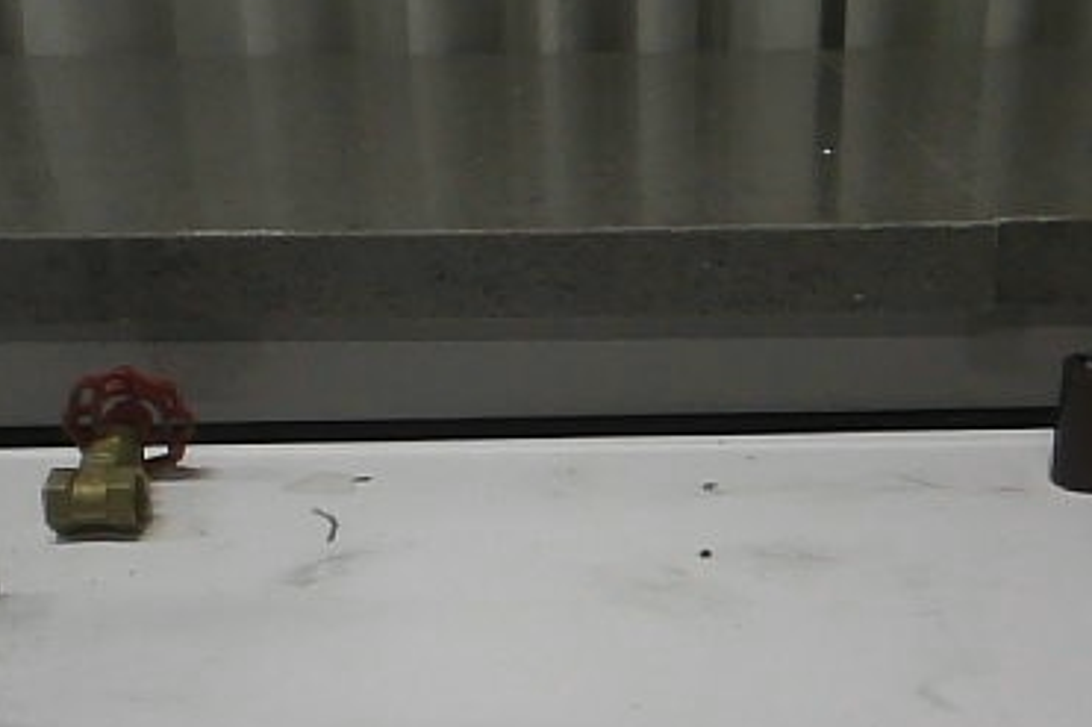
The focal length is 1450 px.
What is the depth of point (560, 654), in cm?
48.2
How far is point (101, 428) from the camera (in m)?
0.60
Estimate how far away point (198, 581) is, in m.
0.54
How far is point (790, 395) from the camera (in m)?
0.66
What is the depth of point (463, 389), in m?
0.66
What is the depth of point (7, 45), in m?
1.28
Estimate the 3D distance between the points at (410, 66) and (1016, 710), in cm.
97.2
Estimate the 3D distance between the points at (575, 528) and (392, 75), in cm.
84.0
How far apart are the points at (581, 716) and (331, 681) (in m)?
0.08
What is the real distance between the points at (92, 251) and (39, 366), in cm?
6.7
